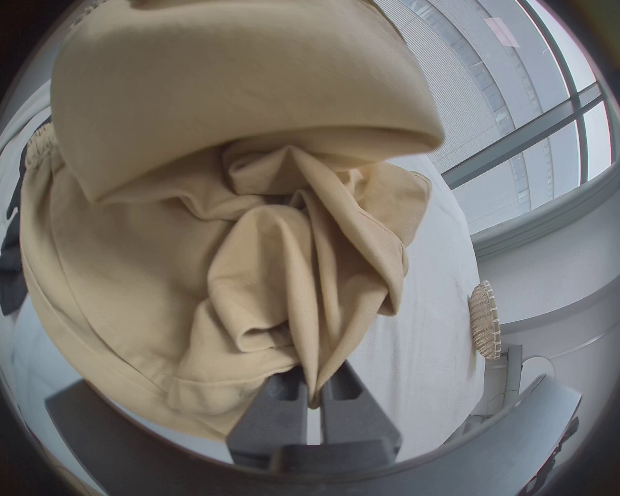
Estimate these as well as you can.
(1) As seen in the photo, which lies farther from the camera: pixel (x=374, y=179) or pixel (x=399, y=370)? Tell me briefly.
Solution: Looks like pixel (x=399, y=370).
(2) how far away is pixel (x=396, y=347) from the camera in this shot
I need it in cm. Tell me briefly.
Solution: Roughly 16 centimeters.
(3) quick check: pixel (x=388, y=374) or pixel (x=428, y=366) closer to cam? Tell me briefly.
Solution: Pixel (x=388, y=374).
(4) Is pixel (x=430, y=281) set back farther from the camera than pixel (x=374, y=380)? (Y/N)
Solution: Y
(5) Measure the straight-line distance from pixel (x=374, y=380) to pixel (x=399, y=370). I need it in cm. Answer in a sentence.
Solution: I get 5 centimeters.
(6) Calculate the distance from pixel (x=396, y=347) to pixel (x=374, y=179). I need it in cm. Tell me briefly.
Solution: Looks like 18 centimeters.
